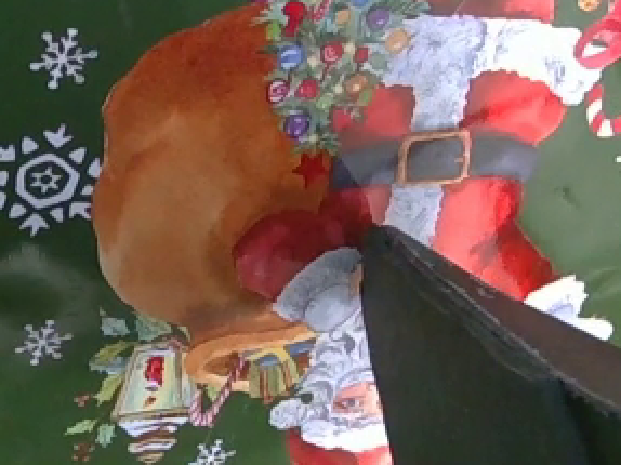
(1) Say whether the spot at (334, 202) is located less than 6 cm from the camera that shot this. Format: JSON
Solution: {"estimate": false}
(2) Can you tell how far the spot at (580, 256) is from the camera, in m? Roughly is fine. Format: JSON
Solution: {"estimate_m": 0.18}
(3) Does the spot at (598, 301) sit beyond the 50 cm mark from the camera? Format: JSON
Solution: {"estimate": false}
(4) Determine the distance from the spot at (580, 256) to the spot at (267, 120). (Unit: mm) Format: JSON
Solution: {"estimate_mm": 78}
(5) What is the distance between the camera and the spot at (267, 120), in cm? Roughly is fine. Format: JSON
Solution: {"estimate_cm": 13}
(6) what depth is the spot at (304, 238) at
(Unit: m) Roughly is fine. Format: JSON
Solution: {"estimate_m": 0.15}
